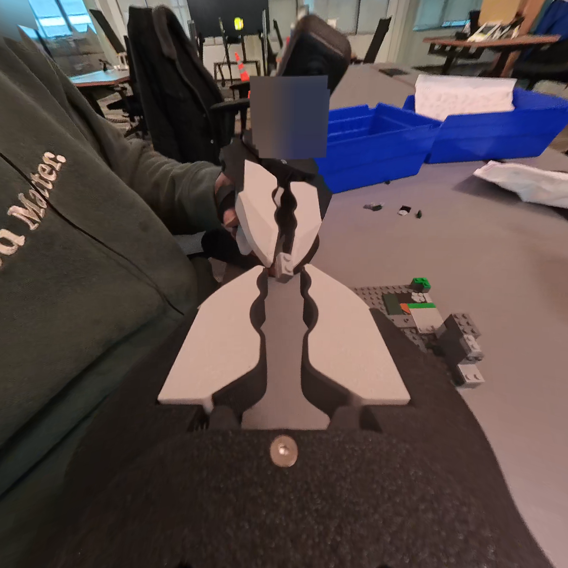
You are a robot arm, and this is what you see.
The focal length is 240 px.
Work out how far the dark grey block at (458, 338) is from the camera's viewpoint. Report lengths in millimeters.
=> about 222 millimeters
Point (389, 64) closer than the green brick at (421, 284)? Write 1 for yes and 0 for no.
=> 0
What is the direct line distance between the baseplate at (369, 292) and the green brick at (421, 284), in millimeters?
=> about 63 millimeters
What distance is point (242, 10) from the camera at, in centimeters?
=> about 434.6 centimeters
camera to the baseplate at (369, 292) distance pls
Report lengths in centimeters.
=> about 30.9 centimeters
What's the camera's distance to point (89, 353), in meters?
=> about 0.175 meters
